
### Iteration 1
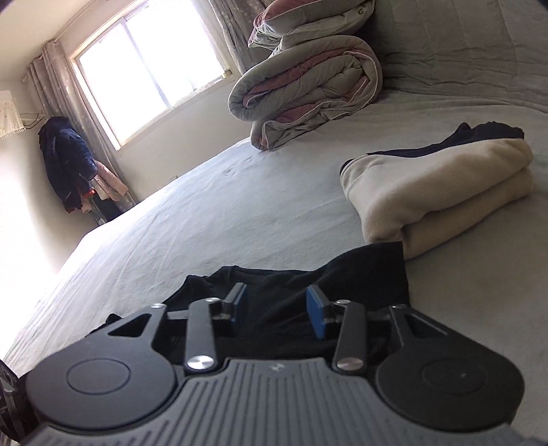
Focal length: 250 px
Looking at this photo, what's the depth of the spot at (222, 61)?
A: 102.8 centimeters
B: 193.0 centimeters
B

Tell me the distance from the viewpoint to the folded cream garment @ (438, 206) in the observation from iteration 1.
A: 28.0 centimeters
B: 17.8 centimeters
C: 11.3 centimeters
B


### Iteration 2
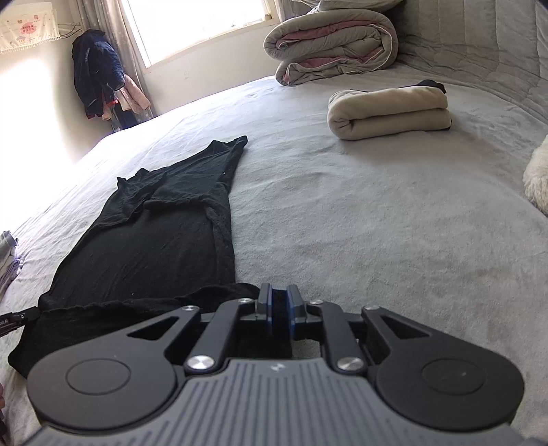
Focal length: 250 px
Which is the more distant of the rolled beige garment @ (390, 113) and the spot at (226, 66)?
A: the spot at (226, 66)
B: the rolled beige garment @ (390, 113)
A

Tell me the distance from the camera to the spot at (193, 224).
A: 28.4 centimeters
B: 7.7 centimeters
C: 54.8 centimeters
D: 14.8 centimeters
A

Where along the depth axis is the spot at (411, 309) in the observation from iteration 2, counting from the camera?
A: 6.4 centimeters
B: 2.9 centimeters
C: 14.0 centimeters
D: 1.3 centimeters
C

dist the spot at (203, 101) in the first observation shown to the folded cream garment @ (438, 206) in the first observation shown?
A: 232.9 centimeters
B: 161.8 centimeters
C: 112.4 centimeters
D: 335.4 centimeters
A


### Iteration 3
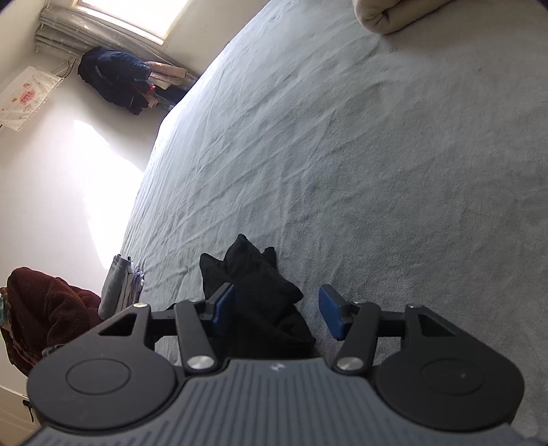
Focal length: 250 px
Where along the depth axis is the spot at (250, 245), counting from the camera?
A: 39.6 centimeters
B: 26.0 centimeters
B

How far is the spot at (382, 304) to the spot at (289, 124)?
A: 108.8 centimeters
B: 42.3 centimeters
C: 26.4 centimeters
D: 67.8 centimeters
C

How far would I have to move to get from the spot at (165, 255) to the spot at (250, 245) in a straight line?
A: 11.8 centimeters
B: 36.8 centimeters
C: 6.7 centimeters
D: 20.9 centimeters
B

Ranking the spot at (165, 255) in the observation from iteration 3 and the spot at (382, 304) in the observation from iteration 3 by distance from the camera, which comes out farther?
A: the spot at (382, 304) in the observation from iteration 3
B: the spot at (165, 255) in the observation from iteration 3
B

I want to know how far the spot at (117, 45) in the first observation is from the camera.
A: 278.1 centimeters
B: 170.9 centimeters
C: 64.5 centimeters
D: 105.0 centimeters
B

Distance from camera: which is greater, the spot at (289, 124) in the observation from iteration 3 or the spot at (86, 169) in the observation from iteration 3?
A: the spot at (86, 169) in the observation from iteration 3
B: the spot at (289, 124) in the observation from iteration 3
A

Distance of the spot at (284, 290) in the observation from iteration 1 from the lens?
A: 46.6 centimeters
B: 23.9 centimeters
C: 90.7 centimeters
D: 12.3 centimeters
B

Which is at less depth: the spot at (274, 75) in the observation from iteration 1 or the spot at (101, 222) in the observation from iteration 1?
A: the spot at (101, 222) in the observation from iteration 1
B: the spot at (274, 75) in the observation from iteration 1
B

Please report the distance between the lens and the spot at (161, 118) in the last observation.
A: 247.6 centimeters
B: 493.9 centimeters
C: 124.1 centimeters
A

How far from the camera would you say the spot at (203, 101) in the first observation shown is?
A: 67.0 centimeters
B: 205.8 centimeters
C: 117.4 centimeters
B

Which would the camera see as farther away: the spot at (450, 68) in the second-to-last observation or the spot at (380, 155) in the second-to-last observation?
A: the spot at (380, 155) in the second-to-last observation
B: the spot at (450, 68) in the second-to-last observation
B

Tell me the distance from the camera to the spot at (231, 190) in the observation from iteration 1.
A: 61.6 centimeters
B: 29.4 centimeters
A

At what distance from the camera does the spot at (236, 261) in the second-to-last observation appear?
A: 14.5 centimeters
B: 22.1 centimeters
B

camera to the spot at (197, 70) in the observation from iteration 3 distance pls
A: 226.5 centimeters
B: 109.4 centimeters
A

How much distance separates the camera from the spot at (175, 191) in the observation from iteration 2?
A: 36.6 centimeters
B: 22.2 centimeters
A

